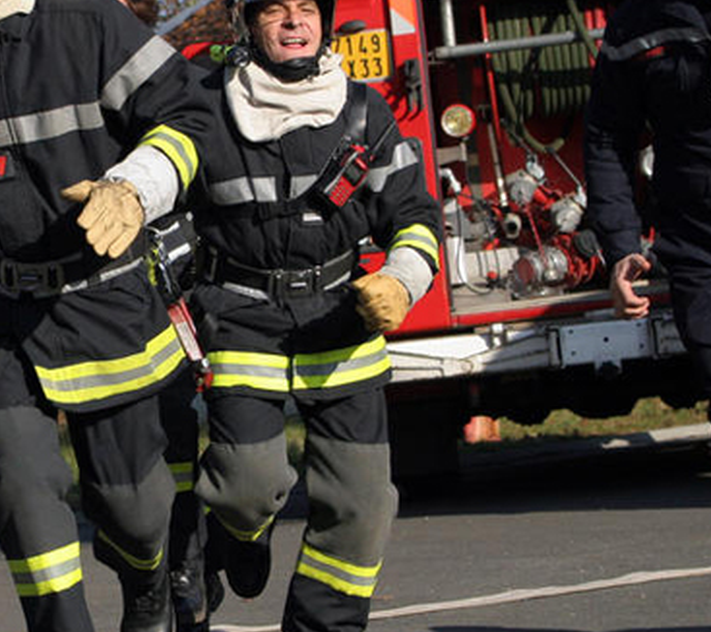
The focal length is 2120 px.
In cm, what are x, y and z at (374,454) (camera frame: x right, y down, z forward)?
(5, 35, 540)

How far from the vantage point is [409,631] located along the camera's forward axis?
20.2 ft

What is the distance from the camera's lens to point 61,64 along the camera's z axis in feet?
15.7

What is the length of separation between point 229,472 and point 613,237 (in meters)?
1.14

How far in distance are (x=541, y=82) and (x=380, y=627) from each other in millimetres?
4009

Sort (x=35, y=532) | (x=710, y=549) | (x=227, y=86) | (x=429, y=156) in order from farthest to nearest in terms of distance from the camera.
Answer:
(x=429, y=156), (x=710, y=549), (x=227, y=86), (x=35, y=532)

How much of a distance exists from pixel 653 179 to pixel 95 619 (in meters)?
2.62

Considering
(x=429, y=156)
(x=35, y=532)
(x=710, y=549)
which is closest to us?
(x=35, y=532)

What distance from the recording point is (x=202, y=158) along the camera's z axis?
5.44 m

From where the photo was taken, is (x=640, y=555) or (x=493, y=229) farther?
(x=493, y=229)

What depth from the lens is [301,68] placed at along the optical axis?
5.48 m

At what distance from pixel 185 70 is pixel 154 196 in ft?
1.55

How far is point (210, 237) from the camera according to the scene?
218 inches

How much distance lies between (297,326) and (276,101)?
0.59 m

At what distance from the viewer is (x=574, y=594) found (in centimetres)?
649

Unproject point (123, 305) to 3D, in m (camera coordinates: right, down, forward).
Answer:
(-0.53, -0.02, 4.84)

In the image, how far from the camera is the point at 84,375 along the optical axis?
4.75 metres

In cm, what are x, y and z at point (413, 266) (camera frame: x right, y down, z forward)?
(15, -12, 534)

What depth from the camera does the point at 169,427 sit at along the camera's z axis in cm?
606

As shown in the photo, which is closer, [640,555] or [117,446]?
[117,446]

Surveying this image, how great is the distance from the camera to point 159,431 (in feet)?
16.3

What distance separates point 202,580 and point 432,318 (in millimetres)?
2990

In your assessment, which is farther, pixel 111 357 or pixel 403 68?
pixel 403 68
